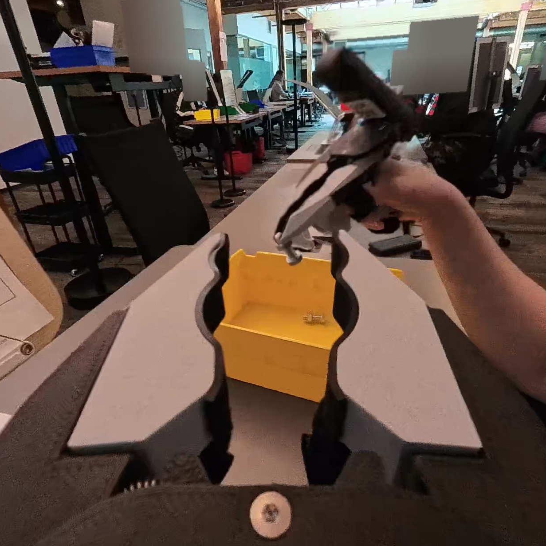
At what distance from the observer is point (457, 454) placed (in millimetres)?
61

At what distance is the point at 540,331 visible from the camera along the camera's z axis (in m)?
0.374

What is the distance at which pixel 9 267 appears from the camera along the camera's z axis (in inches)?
14.95

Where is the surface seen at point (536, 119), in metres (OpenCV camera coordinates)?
(2.905, -1.683, 3.798)

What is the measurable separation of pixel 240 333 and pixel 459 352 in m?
0.368

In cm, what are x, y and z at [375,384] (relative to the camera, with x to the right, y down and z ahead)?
(2.1, 2.3, 7.3)

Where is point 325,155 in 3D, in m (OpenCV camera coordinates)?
(0.060, -0.131, 0.393)

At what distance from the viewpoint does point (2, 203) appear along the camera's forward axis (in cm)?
270.2

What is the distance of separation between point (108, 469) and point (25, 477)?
13 millimetres

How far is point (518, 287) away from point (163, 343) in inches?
16.17

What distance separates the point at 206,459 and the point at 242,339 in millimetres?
134

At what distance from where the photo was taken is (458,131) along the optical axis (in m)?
1.952

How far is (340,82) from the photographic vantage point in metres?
0.323

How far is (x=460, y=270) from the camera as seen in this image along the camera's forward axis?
37.9 centimetres

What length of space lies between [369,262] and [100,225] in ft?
9.303

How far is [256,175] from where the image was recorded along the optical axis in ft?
15.682

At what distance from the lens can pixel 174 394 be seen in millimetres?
73
